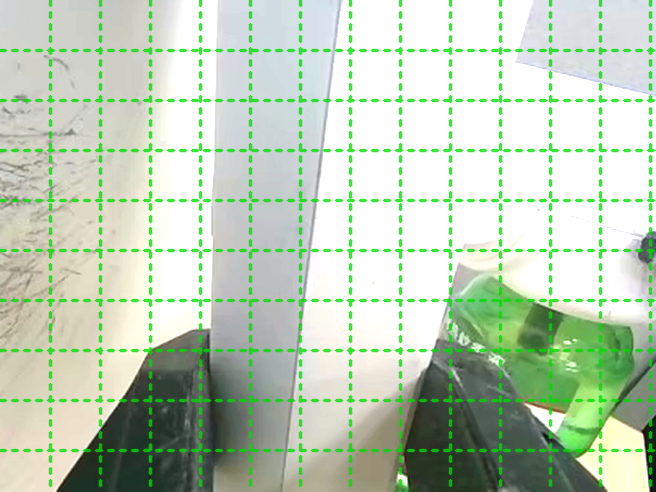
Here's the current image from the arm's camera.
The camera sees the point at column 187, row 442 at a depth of 6.5 centimeters.
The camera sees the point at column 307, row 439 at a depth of 8.2 centimeters.
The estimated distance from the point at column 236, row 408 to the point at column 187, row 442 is 1.6 centimeters.
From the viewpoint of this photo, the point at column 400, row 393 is 8.0 centimeters away.
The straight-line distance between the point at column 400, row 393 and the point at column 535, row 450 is 1.8 centimeters.
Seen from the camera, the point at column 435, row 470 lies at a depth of 7.7 centimeters.
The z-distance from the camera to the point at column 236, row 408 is 8.1 centimeters.
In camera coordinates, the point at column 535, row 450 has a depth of 6.8 centimeters.
